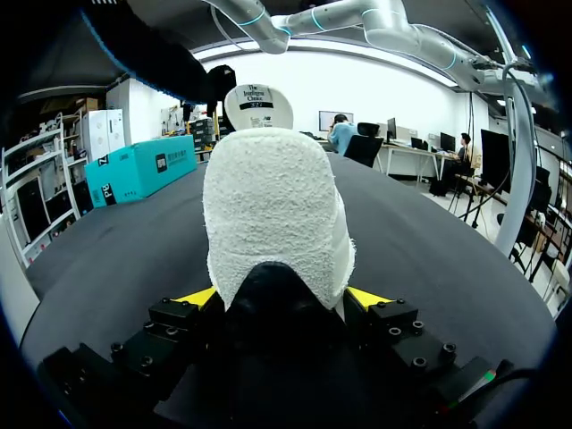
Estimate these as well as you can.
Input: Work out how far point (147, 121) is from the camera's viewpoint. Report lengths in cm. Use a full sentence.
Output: Point (147, 121) sits 265.5 cm from the camera.
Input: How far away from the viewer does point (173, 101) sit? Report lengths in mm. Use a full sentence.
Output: Point (173, 101) has a depth from the camera of 2617 mm.
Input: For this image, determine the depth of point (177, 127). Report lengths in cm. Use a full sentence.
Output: The distance from the camera to point (177, 127) is 284.2 cm.
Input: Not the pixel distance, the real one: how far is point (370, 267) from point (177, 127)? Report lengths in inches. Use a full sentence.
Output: The straight-line distance between point (370, 267) and point (177, 127) is 151.3 in.
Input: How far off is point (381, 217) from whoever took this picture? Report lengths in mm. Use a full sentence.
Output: Point (381, 217) sits 252 mm from the camera.
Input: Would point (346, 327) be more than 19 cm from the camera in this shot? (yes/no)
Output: No.
